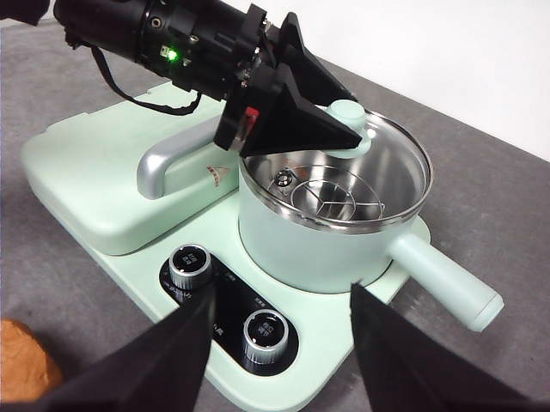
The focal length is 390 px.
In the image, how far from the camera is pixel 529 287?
1.371 ft

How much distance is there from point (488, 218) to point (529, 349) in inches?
6.75

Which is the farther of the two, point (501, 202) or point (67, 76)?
point (67, 76)

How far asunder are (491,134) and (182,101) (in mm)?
485

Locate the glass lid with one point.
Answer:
(387, 164)

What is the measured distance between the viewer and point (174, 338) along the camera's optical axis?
87mm

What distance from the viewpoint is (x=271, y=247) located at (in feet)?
1.004

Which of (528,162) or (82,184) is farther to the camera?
(528,162)

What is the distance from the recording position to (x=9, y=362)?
0.883 feet

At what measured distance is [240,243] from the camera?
35.2 cm

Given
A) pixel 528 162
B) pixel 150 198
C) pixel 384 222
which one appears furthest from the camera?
pixel 528 162

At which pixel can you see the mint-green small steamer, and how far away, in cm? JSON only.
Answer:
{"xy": [318, 233], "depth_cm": 27.4}

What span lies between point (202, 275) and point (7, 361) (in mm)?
144

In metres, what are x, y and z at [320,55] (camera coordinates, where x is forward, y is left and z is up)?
(0.759, -0.076, 0.292)

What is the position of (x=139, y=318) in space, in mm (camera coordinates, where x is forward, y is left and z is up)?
(349, 128, -103)

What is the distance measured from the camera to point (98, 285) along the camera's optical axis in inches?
14.48

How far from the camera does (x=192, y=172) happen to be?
35.1 centimetres

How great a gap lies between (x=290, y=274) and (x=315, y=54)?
1.889 ft

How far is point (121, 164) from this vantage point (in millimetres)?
360
